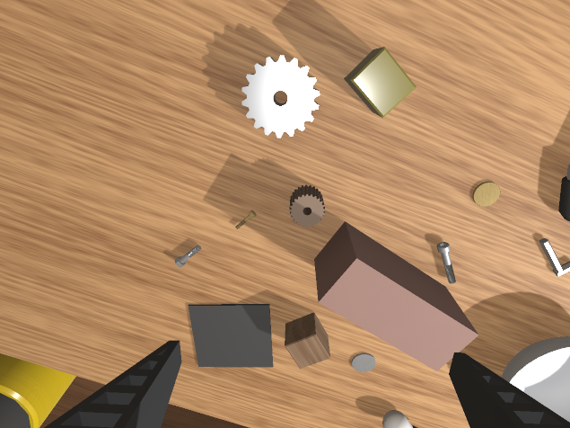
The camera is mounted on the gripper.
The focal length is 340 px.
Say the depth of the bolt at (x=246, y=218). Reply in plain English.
27.0 cm, roughly.
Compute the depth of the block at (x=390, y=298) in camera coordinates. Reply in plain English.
The depth is 23.0 cm.
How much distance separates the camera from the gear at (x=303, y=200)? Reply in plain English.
About 24.4 cm from the camera.
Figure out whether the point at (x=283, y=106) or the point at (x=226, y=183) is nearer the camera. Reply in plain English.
The point at (x=283, y=106) is nearer.
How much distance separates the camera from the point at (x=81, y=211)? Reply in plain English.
It's 27.6 cm away.
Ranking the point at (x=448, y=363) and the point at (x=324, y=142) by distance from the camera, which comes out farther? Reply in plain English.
My answer is the point at (x=448, y=363).
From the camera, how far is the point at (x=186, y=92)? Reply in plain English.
Close to 23.9 cm.
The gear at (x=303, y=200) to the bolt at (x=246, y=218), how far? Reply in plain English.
Estimated: 5.3 cm.
